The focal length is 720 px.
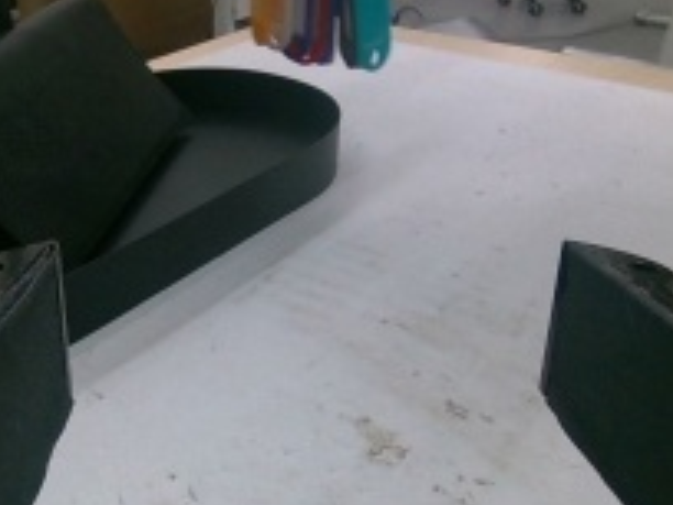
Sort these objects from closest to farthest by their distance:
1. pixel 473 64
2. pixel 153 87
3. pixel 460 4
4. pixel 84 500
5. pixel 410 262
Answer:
pixel 84 500 → pixel 410 262 → pixel 153 87 → pixel 473 64 → pixel 460 4

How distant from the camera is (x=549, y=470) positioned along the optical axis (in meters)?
0.221

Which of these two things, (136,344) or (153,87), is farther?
(153,87)

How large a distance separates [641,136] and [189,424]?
0.350m

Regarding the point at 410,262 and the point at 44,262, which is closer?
the point at 44,262

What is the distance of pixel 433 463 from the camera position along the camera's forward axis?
0.220 meters

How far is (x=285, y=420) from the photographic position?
23.1 cm

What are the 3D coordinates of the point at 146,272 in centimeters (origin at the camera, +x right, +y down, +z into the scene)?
(-7.6, 0.8, 27.8)

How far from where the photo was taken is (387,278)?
307mm

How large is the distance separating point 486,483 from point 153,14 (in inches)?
102.82

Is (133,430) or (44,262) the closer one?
(44,262)

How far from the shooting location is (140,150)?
0.366 metres

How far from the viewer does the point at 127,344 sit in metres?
0.259

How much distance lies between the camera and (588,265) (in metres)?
0.100

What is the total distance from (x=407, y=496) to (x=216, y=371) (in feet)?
0.264

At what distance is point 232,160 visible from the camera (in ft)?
1.328

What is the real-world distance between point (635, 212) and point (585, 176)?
4.3 cm

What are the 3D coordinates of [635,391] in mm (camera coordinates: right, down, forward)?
(35, 17, 90)

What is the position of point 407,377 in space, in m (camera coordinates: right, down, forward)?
(0.024, 0.044, 0.254)

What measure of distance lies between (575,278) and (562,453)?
14.1 cm

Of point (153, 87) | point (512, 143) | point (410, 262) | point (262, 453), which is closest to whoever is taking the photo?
point (262, 453)

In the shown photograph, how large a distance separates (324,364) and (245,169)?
0.551ft

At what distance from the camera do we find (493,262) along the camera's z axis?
32.2 cm
